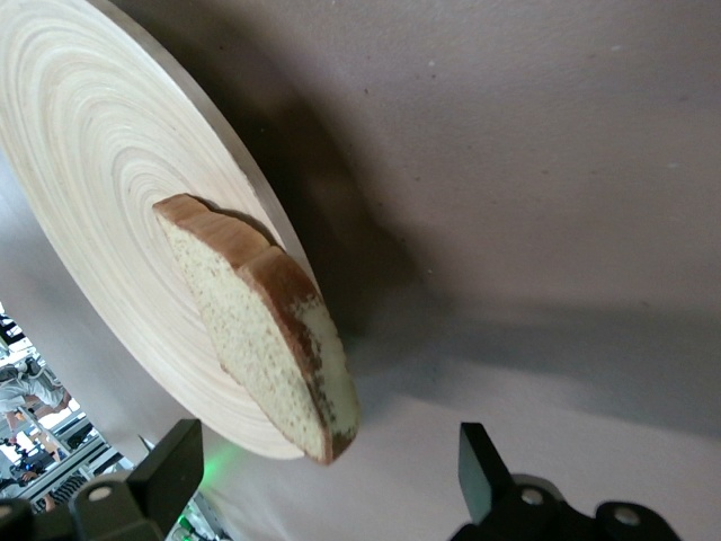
versus the round pale-wood plate located at (110, 130), the bread in camera depth: closer
If the robot picked up the round pale-wood plate located at (110, 130), it would carry it to the bread by moving it to the right in the frame.
Vertical direction in the photo, the bread to the round pale-wood plate located at (110, 130): up.
